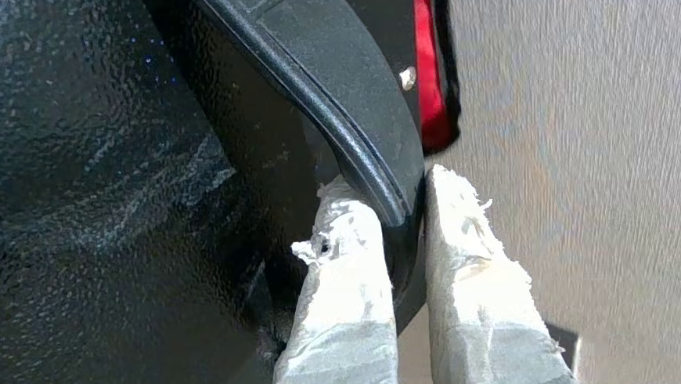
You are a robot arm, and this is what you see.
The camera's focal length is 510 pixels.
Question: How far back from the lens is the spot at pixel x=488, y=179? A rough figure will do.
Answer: I'd say 31cm.

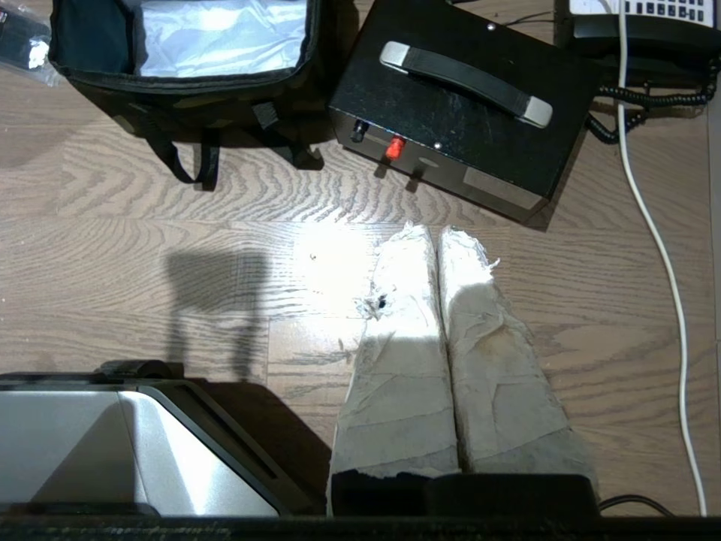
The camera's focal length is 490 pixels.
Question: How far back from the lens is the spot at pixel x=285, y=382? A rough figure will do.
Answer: I'd say 67cm.

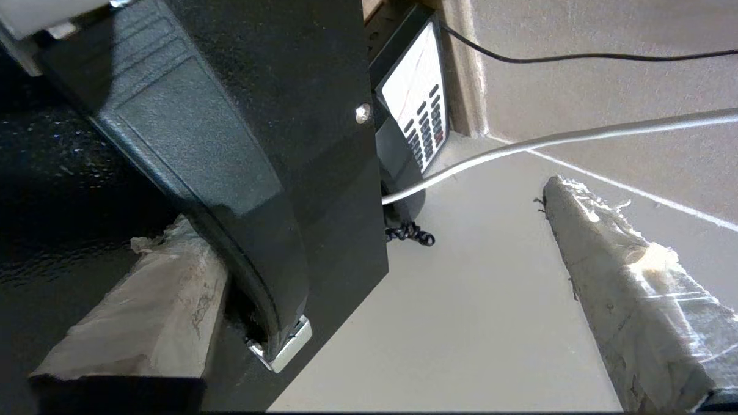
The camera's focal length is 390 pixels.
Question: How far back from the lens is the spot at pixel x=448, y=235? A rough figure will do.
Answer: I'd say 49cm.

